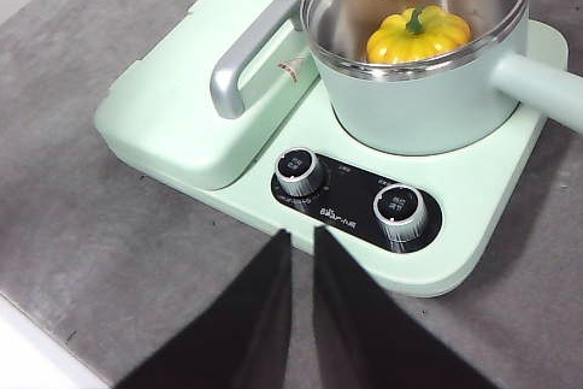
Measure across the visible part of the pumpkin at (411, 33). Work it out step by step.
Physical size ≈ 7.6 cm
Endpoints: (368, 39), (470, 27)
Size in pixels = √((470 − 368)² + (39 − 27)²) = 103 px
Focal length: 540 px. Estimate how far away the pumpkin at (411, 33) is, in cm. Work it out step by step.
Distance from the camera = focal length × physical size ÷ size in pixels = 540 × 7.6 ÷ 103 = 39.8 cm
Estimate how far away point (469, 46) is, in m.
0.33
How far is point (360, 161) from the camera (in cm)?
40.9
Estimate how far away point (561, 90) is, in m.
0.32
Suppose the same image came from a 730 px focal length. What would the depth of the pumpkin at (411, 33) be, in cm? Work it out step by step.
Distance from the camera = focal length × physical size ÷ size in pixels = 730 × 7.6 ÷ 103 = 53.9 cm
